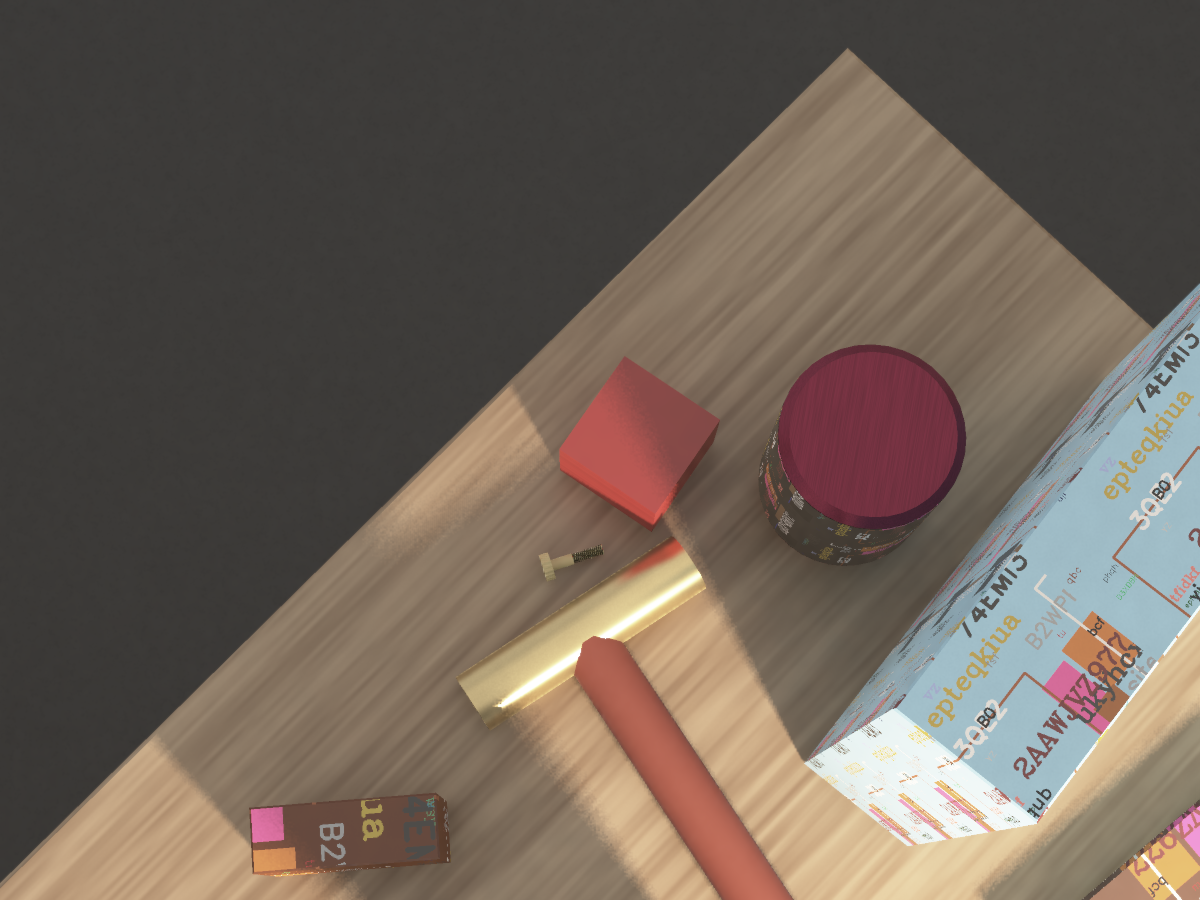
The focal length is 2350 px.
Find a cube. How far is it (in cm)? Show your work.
Location: (638, 443)
Endpoints: (601, 497), (674, 389)
Apparent size = sqrt((674 - 601)^2 + (497 - 389)^2) = 130 px
True size ≈ 5.8 cm
Depth = focal length * true size / apparent size = 2350 * 5.8 / 130 = 104.8 cm
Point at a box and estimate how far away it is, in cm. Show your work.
Location: (349, 835)
Endpoints: (251, 843), (448, 827)
Apparent size = sqrt((448 - 251)^2 + (843 - 827)^2) = 198 px
True size ≈ 8.0 cm
Depth = focal length * true size / apparent size = 2350 * 8.0 / 198 = 94.9 cm
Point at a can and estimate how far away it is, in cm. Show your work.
Location: (860, 454)
Endpoints: (778, 415), (944, 497)
Apparent size = sqrt((944 - 778)^2 + (497 - 415)^2) = 185 px
True size ≈ 7.2 cm
Depth = focal length * true size / apparent size = 2350 * 7.2 / 185 = 91.5 cm
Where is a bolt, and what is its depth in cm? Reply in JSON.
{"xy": [566, 560], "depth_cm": 101.2}
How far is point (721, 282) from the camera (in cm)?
104.5
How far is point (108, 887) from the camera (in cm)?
99.2
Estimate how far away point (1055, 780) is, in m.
0.721
